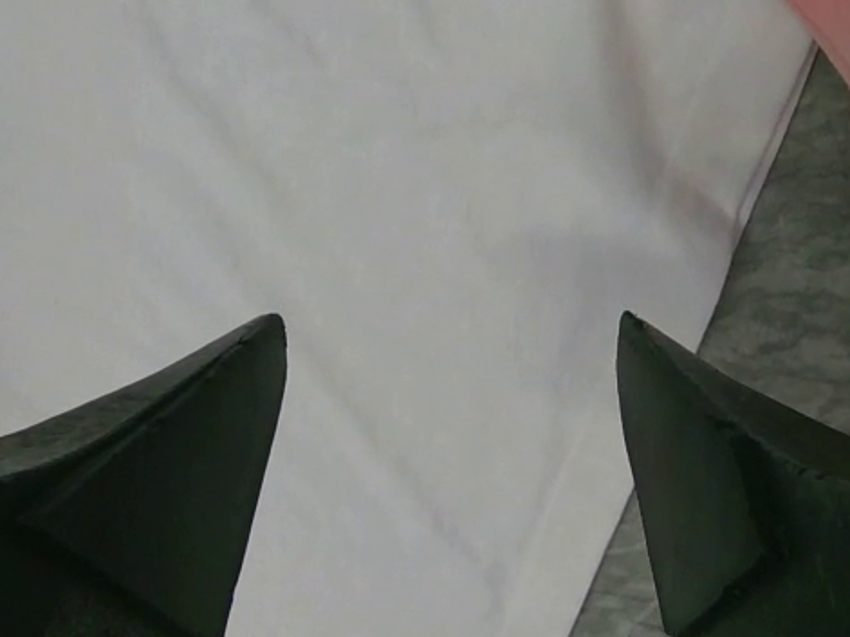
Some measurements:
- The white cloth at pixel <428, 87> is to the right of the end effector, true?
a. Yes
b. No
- b
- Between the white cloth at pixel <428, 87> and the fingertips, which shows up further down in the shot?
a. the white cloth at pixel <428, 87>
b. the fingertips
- b
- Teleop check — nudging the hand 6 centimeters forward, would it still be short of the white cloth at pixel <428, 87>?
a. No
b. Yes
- b
